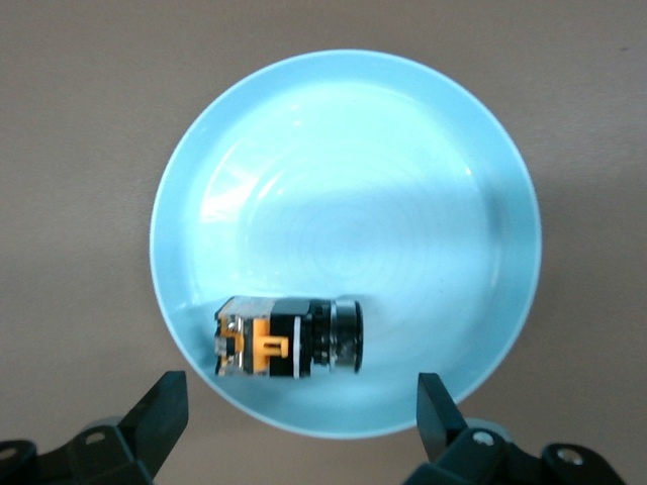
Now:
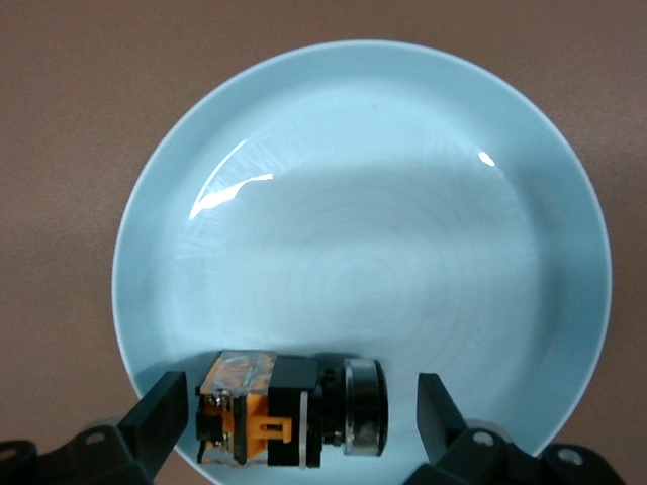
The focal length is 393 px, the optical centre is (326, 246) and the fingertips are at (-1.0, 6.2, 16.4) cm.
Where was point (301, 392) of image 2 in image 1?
[295, 316]
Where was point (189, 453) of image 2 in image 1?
[209, 369]
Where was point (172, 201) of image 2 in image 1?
[195, 176]
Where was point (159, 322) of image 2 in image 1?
[185, 273]
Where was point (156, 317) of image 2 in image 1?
[182, 269]
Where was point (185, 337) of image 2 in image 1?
[205, 286]
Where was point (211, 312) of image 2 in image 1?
[226, 266]
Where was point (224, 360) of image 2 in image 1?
[236, 301]
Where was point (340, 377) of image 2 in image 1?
[326, 312]
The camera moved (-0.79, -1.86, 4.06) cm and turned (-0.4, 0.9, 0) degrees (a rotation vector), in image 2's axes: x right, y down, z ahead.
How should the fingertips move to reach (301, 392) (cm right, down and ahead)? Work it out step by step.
Match in image 1: (295, 316)
Lens distortion: small
Without the rotation = (295, 316) rotated by (0.4, -0.9, 0) degrees = (289, 313)
Parallax in y = 313 - 392 = -79 px
Pixels from centre = 313 - 246 = 67 px
Depth = (focal length · move down - pixels from centre · move ahead) / parallax = (393 · (-1.86) - 67 · 4.06) / (-79) = (-730.98 - 272.02) / (-79) = -1003 / (-79) = 12.7 cm
Right of the camera = (x - centre x) · depth / focal length = (301 - 326) · 12.7 / 393 = -0.8 cm
Down from the camera = (y - centre y) · depth / focal length = (392 - 246) · 12.7 / 393 = 4.7 cm
Offset = (right, down, depth) - fingertips = (-0.8, 4.7, 12.7) - (-1.0, 6.2, 16.4) = (0.2, -1.5, -3.7) cm
Between the fingers? no
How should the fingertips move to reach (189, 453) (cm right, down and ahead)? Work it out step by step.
Match in image 1: (209, 369)
Lens distortion: small
Without the rotation = (209, 369) rotated by (0.4, -0.9, 0) degrees = (203, 367)
Parallax in y = 367 - 453 = -86 px
Pixels from centre = 367 - 246 = 121 px
Depth = (focal length · move down - pixels from centre · move ahead) / parallax = (393 · (-1.86) - 121 · 4.06) / (-86) = (-730.98 - 491.26) / (-86) = -1222.24 / (-86) = 14.2 cm
Right of the camera = (x - centre x) · depth / focal length = (189 - 326) · 14.2 / 393 = -5.0 cm
Down from the camera = (y - centre y) · depth / focal length = (453 - 246) · 14.2 / 393 = 7.5 cm
Offset = (right, down, depth) - fingertips = (-5.0, 7.5, 14.2) - (-1.0, 6.2, 16.4) = (-4.0, 1.3, -2.2) cm
Between the fingers? maybe
